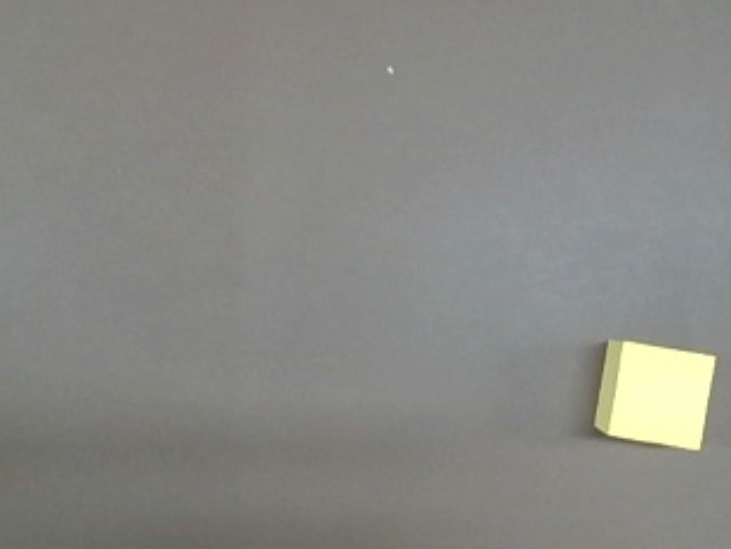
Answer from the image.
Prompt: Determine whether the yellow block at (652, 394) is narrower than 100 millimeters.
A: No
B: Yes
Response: B

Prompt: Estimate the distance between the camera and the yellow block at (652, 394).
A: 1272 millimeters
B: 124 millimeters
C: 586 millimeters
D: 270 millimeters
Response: C

